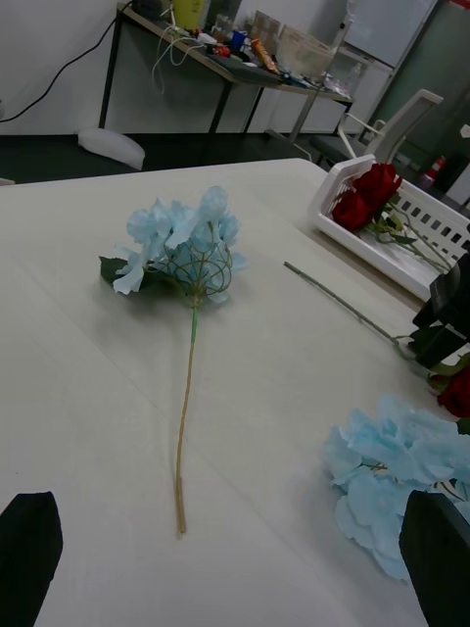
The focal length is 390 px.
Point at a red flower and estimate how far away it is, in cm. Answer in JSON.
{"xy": [379, 183], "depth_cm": 73.2}
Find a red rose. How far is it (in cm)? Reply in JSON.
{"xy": [352, 212], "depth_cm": 72.3}
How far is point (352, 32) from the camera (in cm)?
348.7
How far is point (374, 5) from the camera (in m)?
3.436
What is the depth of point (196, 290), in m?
0.413
